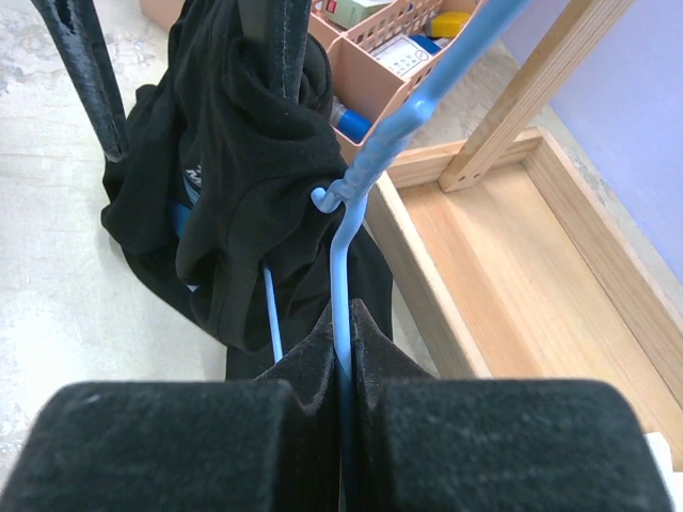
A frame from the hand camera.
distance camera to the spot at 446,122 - 52.4 centimeters
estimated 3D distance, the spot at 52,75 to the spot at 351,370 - 50.3 centimeters
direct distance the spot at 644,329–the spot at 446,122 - 31.8 centimeters
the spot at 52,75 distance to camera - 42.6 centimeters
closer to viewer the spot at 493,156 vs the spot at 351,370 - the spot at 351,370
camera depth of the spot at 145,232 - 33.2 centimeters
